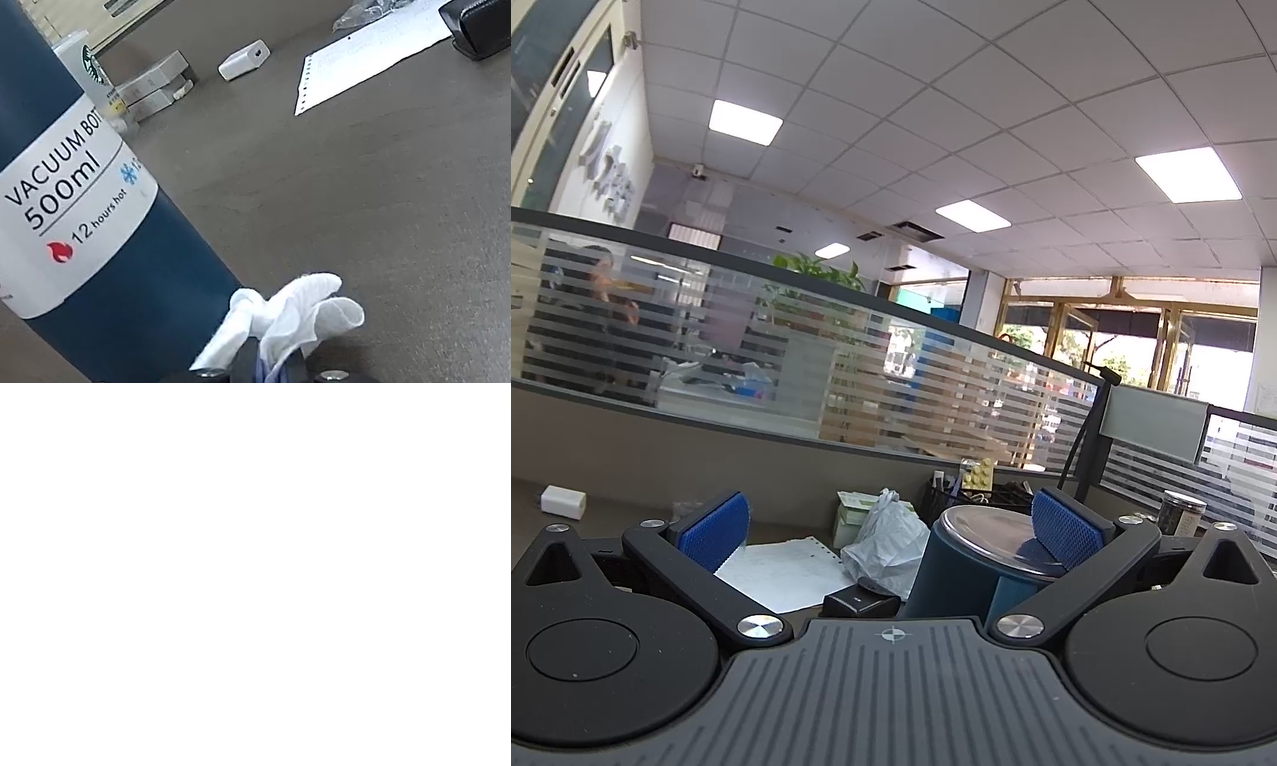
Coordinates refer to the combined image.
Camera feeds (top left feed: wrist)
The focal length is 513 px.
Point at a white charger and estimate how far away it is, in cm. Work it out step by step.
Pixel: (244, 61)
Edge pixels: (221, 74), (268, 47)
Span in the image = √((268 - 221)² + (74 - 47)²) = 54 px
Actual span ≈ 6.3 cm
Distance from the camera = focal length · actual span / span in the image = 513 · 6.3 / 54 = 59.9 cm
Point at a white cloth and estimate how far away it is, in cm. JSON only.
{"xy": [302, 313], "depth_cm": 12.8}
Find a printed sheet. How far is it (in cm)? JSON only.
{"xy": [371, 58], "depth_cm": 36.8}
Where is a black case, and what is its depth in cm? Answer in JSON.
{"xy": [509, 14], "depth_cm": 24.8}
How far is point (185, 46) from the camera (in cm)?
67.6
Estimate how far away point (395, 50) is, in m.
0.35
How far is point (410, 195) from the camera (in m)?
0.21
